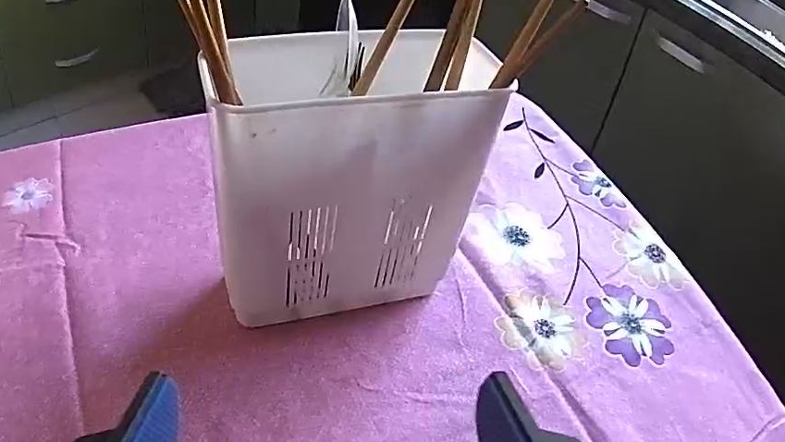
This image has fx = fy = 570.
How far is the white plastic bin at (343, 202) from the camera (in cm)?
28.0
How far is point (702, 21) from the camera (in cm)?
67.5
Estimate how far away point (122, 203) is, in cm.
40.3
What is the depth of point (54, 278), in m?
0.349
